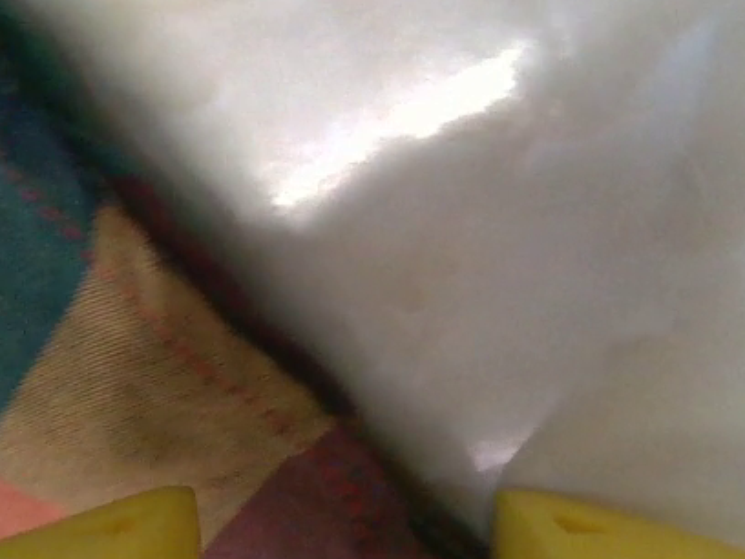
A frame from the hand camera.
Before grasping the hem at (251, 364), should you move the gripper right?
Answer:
no
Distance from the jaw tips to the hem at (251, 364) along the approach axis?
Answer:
0.011 metres
